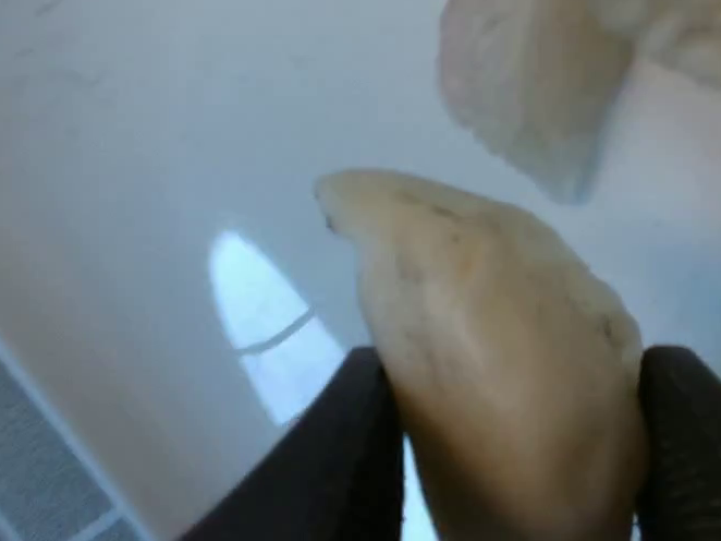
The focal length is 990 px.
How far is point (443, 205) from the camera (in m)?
0.11
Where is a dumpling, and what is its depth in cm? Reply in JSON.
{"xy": [505, 332], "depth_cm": 9.6}
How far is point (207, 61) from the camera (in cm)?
18.2
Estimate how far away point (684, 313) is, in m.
0.17
